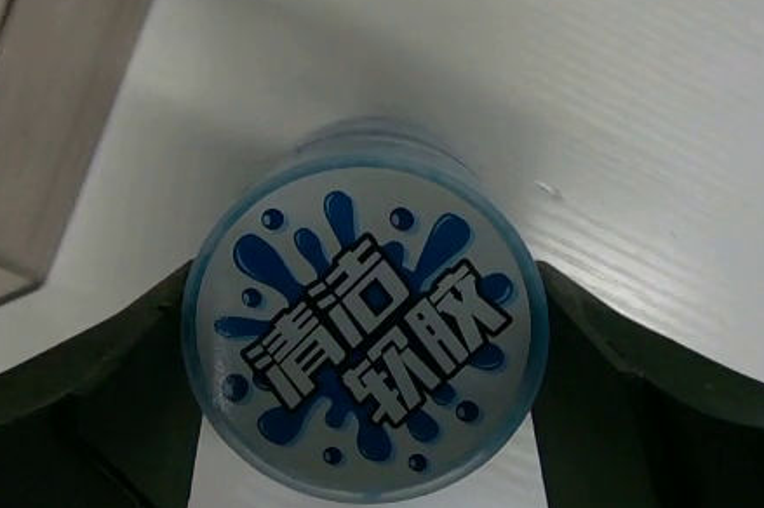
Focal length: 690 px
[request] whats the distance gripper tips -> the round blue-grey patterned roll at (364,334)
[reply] 1.6 in
